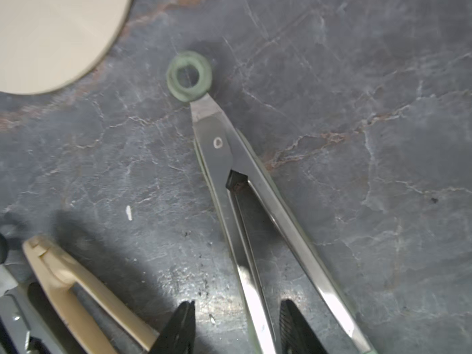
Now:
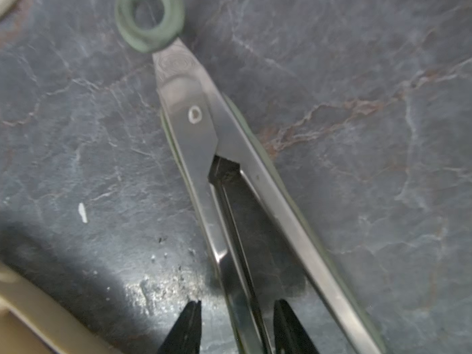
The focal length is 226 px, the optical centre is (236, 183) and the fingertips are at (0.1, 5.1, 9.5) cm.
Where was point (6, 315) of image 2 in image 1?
[73, 287]
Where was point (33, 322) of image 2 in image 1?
[93, 293]
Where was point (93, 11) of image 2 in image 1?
[147, 72]
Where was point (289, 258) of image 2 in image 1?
[284, 249]
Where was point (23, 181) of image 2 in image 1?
[86, 188]
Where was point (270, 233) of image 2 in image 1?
[269, 229]
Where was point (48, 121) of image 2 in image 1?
[109, 145]
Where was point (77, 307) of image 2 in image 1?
[118, 288]
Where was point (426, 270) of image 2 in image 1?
[388, 259]
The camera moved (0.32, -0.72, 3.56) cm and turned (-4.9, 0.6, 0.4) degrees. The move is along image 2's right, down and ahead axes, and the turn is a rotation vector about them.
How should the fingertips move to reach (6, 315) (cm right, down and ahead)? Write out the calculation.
Same point in image 1: (73, 287)
Lens distortion: small
Corrected for the turn = (73, 287) rotated by (4.9, -0.6, -0.4) degrees = (76, 266)
Disparity in x = 76 - 6 = 70 px
Pixels from centre = 76 - 236 = -160 px
Depth = (focal length × move right - pixels from centre × move ahead) / disparity = (226 × 0.32 - (-160) × 3.56) / 70 = (72.32 - (-569.6)) / 70 = 641.92 / 70 = 9.2 cm
Right of the camera ≈ -9.4 cm
Down from the camera ≈ 5.0 cm
From the fingertips = (right, down, depth) - fingertips = (-9.4, 5.0, 9.2) - (0.1, 5.1, 9.5) = (-9.5, -0.1, -0.3) cm
Is that point where the fingertips would close? no
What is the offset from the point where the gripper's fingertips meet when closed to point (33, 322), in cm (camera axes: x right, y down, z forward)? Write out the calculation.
Same point in image 1: (93, 293)
Lens distortion: small
Corrected for the turn = (93, 293) rotated by (4.9, -0.6, -0.4) degrees = (96, 272)
Disparity in x = 96 - 33 = 63 px
Pixels from centre = 96 - 236 = -140 px
Depth = (focal length × move right - pixels from centre × move ahead) / disparity = (226 × 0.32 - (-140) × 3.56) / 63 = (72.32 - (-498.4)) / 63 = 570.72 / 63 = 9.1 cm
Right of the camera ≈ -8.2 cm
Down from the camera ≈ 5.2 cm
From the fingertips = (right, down, depth) - fingertips = (-8.2, 5.2, 9.1) - (0.1, 5.1, 9.5) = (-8.3, 0.1, -0.4) cm
Is that point where the fingertips would close? no
